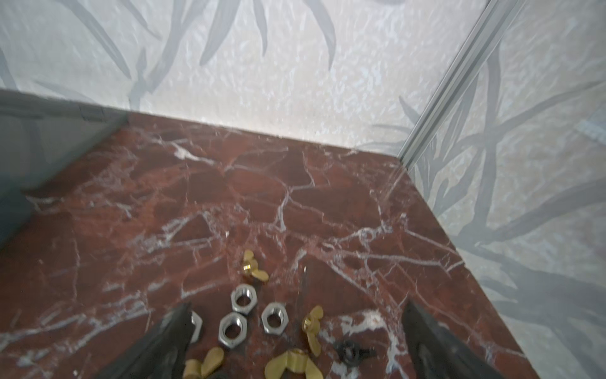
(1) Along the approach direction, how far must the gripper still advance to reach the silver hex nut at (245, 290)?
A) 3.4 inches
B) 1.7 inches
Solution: A) 3.4 inches
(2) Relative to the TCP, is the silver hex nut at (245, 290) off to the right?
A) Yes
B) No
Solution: B) No
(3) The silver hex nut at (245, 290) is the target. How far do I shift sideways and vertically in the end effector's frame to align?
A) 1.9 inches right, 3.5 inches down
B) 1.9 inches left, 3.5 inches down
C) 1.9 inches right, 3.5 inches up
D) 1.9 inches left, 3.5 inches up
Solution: B) 1.9 inches left, 3.5 inches down
